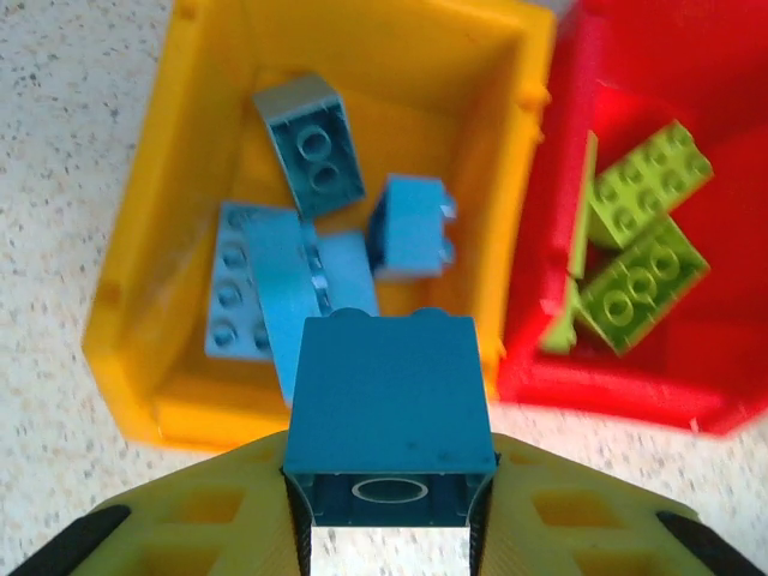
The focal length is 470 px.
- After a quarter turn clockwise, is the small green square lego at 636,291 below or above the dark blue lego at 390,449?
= below
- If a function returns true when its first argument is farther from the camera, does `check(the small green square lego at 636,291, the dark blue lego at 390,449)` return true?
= yes
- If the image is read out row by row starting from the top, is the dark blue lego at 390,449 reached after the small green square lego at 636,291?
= yes
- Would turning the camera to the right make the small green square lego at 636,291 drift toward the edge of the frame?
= no
